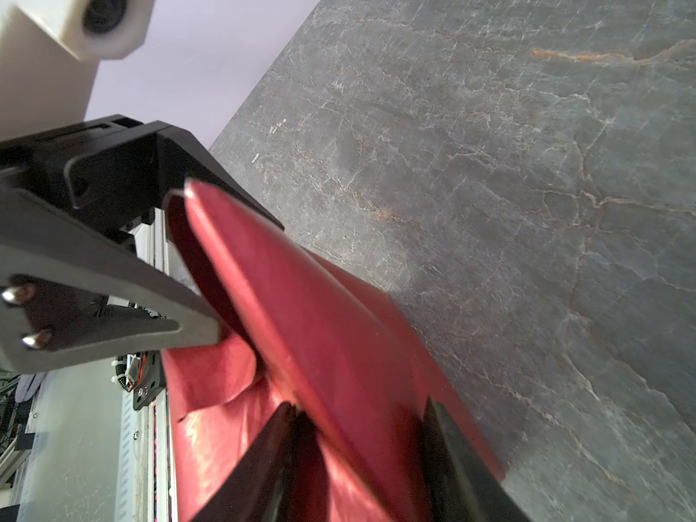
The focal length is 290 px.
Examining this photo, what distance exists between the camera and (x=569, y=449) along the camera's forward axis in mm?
150

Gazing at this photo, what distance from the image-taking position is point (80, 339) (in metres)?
0.119

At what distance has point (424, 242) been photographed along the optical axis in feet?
0.766

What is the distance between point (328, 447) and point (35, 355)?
0.117 metres

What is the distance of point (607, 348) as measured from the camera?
0.496 feet

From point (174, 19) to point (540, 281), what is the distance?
1.967 ft

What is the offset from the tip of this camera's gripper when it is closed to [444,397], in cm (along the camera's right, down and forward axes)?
(5.8, 3.2, 8.6)

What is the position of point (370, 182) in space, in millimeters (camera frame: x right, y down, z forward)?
(23, -73, 288)

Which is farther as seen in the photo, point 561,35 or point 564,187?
point 561,35

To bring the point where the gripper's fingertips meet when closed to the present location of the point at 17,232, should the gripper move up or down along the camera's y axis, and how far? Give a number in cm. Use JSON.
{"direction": "up", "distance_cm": 5.6}

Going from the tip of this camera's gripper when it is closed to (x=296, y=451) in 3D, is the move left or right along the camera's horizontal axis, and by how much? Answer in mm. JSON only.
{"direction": "left", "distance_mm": 17}

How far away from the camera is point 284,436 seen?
3.18 inches

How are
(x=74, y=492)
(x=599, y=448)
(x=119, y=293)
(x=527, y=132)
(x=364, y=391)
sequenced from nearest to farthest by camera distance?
1. (x=364, y=391)
2. (x=119, y=293)
3. (x=599, y=448)
4. (x=527, y=132)
5. (x=74, y=492)

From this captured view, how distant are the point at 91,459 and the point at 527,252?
650mm

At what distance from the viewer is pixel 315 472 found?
0.082m

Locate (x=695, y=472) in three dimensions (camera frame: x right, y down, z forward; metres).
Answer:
(0.151, 0.086, 0.123)

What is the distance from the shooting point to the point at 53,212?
0.101m

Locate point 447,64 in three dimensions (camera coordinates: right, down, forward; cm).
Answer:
(9.6, -17.7, 27.2)

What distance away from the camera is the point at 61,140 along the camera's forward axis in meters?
0.130

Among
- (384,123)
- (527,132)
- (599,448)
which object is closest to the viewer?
(599,448)

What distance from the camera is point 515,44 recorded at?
235 mm

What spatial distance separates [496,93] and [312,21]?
0.382 m

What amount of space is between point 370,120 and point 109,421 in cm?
56.5

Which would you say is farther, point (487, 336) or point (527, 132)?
point (527, 132)

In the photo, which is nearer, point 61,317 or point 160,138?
point 61,317

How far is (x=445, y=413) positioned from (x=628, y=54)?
0.824ft

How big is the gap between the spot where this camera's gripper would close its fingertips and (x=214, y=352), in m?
0.063
